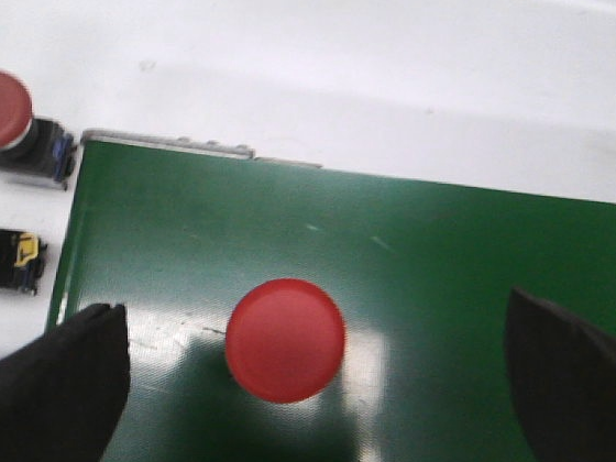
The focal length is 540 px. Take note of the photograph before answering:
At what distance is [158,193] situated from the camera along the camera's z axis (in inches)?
9.68

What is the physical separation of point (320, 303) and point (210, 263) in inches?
3.89

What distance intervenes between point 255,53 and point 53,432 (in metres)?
0.297

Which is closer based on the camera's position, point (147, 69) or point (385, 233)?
point (385, 233)

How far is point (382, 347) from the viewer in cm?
24.3

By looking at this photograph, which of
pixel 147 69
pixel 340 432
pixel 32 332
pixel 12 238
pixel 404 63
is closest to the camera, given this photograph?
pixel 340 432

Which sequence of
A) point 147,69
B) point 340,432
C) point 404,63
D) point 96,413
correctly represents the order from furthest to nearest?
point 404,63
point 147,69
point 340,432
point 96,413

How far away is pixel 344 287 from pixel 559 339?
161 millimetres

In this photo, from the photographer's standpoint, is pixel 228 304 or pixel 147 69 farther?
pixel 147 69

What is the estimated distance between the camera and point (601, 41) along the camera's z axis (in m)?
0.370

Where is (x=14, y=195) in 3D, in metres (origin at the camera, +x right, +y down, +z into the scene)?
(-0.163, -0.020, 0.305)

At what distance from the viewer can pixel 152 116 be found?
12.69 inches

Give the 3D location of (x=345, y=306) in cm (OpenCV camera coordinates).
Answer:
(1.7, 3.4, 24.5)

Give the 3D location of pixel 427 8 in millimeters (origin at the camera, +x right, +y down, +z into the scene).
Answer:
(81, -151, 361)

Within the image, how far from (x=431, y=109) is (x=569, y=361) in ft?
0.920

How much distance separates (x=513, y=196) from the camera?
0.263 meters

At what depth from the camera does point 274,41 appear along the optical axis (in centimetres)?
34.3

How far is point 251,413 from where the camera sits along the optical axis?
0.759ft

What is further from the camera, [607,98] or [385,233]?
[607,98]

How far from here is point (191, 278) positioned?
0.241m

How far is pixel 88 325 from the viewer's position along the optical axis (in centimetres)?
8.9

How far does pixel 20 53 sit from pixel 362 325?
25.7 cm

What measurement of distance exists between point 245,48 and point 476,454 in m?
0.261
